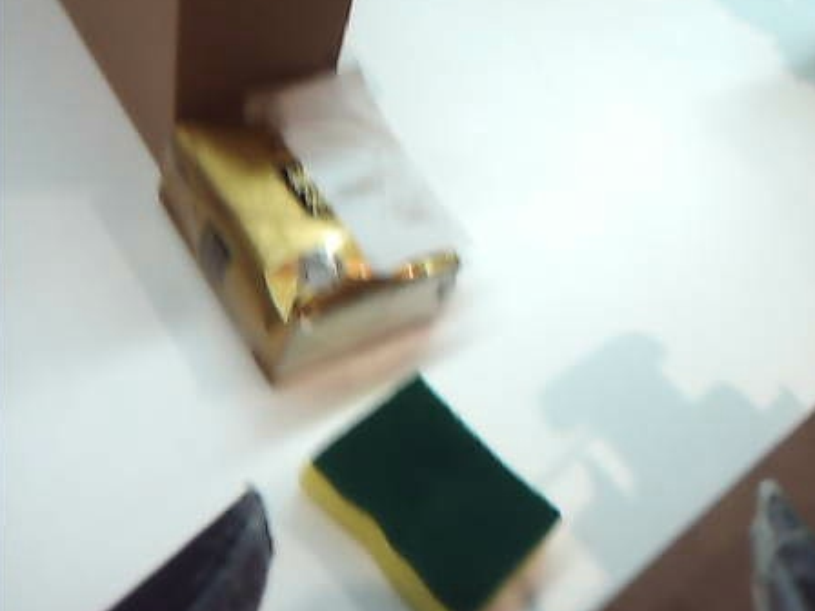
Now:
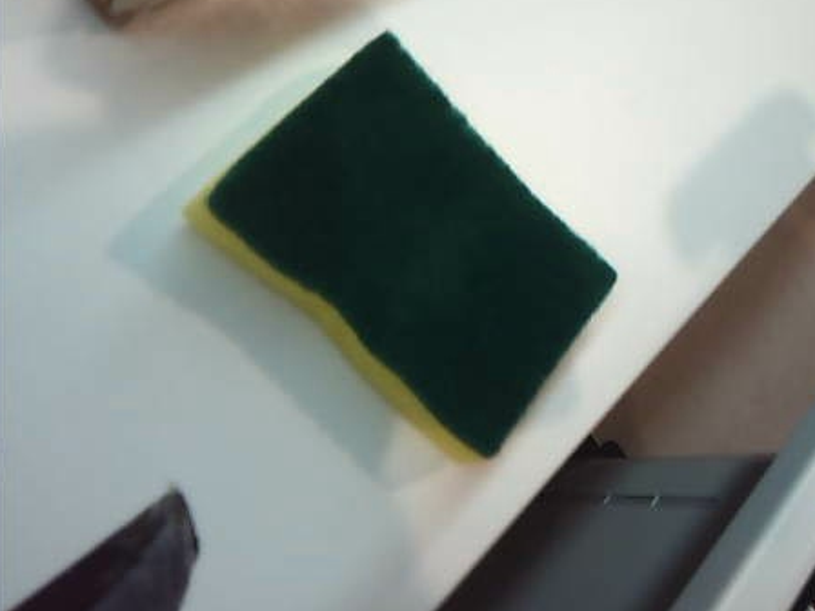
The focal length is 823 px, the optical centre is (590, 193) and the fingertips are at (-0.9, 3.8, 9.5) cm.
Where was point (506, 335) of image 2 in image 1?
[480, 546]
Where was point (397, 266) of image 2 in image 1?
[415, 502]
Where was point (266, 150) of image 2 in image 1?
[348, 437]
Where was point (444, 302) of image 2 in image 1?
[442, 524]
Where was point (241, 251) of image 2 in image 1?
[327, 493]
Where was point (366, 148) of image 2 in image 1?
[403, 437]
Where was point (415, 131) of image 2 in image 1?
[433, 429]
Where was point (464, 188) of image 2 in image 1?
[460, 462]
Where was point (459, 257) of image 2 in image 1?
[454, 499]
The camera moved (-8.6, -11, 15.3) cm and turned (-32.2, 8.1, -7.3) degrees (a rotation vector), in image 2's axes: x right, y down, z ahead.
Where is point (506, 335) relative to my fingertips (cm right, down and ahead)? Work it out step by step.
In image 1: (480, 546)
Lens distortion: small
Without the rotation = (480, 546) rotated by (32.2, -8.1, 7.3) degrees = (354, 43)
Parallax in y = 43 − 335 = -292 px
Pixels from centre = 43 − 193 = -150 px
Depth = (focal length × move down − pixels from centre × move ahead) ÷ parallax = (823 × (-11) − (-150) × 15.3) ÷ (-292) = (-9053 − (-2295)) ÷ (-292) = -6758 ÷ (-292) = 23.1 cm
Right of the camera = (x − centre x) × depth ÷ focal length = (506 − 590) × 23.1 ÷ 823 = -2.4 cm
Down from the camera = (y − centre y) × depth ÷ focal length = (335 − 193) × 23.1 ÷ 823 = 4.0 cm
From the fingertips = (right, down, depth) − fingertips = (-2.4, 4.0, 23.1) − (-0.9, 3.8, 9.5) = (-1.5, 0.2, 13.6) cm
Between the fingers? no
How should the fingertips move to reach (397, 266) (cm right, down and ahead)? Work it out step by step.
In image 1: (415, 502)
Lens distortion: small
Without the rotation = (415, 502) rotated by (32.2, -8.1, 7.3) degrees = (287, -6)
Parallax in y = -6 − 266 = -272 px
Pixels from centre = -6 − 193 = -199 px
Depth = (focal length × move down − pixels from centre × move ahead) ÷ parallax = (823 × (-11) − (-199) × 15.3) ÷ (-272) = (-9053 − (-3044.7)) ÷ (-272) = -6008.3 ÷ (-272) = 22.1 cm
Right of the camera = (x − centre x) × depth ÷ focal length = (397 − 590) × 22.1 ÷ 823 = -5.2 cm
Down from the camera = (y − centre y) × depth ÷ focal length = (266 − 193) × 22.1 ÷ 823 = 2.0 cm
From the fingertips = (right, down, depth) − fingertips = (-5.2, 2.0, 22.1) − (-0.9, 3.8, 9.5) = (-4.3, -1.8, 12.6) cm
Between the fingers? no
